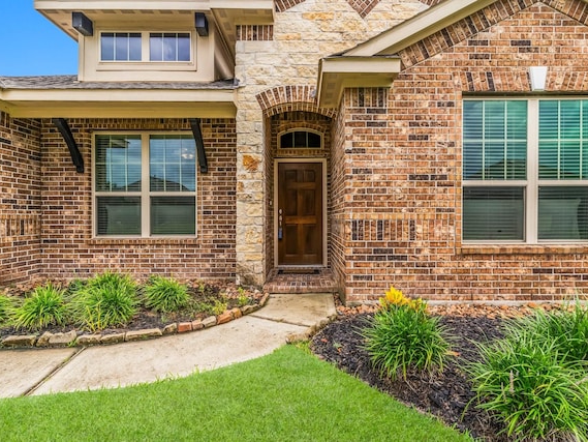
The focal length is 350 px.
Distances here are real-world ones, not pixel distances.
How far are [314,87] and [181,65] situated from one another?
8.67 ft

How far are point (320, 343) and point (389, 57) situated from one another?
3404mm

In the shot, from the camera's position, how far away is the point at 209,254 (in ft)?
21.6

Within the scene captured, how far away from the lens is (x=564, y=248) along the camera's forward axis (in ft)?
15.0

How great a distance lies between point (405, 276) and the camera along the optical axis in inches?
184

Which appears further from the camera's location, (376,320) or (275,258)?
(275,258)

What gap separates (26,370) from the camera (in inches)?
125

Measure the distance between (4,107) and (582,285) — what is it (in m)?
9.04

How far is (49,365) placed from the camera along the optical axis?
325 centimetres

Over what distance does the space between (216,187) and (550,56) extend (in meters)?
5.44

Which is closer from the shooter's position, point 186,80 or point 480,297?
point 480,297

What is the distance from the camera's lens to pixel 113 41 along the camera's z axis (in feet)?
21.9

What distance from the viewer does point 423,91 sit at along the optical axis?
464 cm

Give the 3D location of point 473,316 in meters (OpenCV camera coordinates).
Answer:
(2.17, 1.15, 4.21)

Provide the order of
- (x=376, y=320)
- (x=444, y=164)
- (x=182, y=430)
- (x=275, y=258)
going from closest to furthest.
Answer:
(x=182, y=430) → (x=376, y=320) → (x=444, y=164) → (x=275, y=258)

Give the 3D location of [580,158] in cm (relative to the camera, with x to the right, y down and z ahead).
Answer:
(386, -84, 467)

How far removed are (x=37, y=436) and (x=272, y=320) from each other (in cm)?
250

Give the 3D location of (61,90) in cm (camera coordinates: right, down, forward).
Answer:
(-362, -203, 560)

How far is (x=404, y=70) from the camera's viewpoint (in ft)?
15.2

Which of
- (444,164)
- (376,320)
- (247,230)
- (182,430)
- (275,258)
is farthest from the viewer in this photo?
(275,258)

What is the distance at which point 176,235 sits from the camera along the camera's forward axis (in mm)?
6703

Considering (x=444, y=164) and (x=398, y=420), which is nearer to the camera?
(x=398, y=420)

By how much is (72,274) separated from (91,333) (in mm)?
3370
